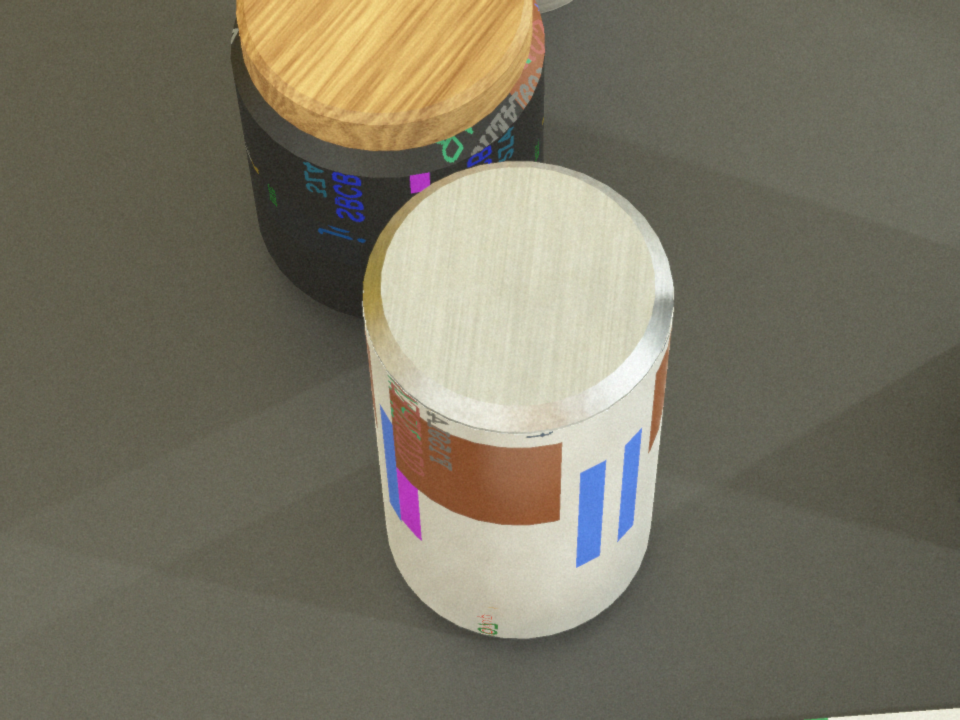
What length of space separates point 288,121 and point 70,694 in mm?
150

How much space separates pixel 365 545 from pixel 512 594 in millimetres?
56

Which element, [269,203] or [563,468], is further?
[269,203]

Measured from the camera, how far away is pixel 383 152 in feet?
2.043

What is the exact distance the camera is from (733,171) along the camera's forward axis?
714 millimetres

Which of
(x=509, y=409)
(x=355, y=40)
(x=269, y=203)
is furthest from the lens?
(x=269, y=203)

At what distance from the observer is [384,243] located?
565 mm

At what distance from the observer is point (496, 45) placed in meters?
0.618

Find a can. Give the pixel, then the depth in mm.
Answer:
(518, 393), 546 mm

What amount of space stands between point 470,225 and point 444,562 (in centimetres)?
9.3

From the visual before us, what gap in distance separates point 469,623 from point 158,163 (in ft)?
0.533

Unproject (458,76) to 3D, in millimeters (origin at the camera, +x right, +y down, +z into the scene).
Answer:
(-5, -66, 614)

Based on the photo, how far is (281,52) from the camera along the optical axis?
0.618 meters

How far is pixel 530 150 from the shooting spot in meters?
0.655

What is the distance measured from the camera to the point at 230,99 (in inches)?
28.63

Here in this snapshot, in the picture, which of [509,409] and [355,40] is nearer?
[509,409]

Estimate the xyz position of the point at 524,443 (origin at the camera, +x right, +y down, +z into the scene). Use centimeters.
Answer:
(0.9, 1.7, 55.1)

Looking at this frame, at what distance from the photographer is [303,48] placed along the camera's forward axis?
24.33 inches
